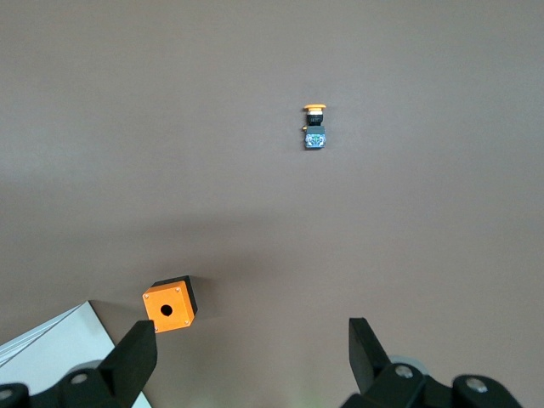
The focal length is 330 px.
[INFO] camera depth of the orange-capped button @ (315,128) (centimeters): 58.5
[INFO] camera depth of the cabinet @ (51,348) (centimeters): 52.0
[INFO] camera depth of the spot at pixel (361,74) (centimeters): 59.8
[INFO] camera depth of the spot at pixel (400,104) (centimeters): 60.6
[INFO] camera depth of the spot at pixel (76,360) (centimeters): 55.6
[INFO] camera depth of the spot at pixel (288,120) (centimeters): 61.1
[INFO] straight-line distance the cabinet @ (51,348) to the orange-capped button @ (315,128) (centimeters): 56.8
